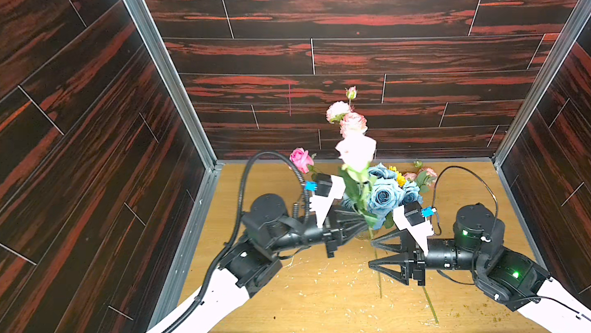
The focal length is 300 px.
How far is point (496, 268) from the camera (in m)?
0.49
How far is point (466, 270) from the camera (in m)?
0.52
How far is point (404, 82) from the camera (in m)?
0.96
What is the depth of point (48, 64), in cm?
56.9
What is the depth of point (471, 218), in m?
0.48
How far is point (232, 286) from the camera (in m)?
0.47
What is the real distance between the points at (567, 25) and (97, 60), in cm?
121.9
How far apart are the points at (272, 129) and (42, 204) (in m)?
0.68
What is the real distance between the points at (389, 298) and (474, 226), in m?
0.49
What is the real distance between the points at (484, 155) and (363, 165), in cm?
97.2
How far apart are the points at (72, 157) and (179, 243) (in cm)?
48.9
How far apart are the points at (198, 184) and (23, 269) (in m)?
0.70
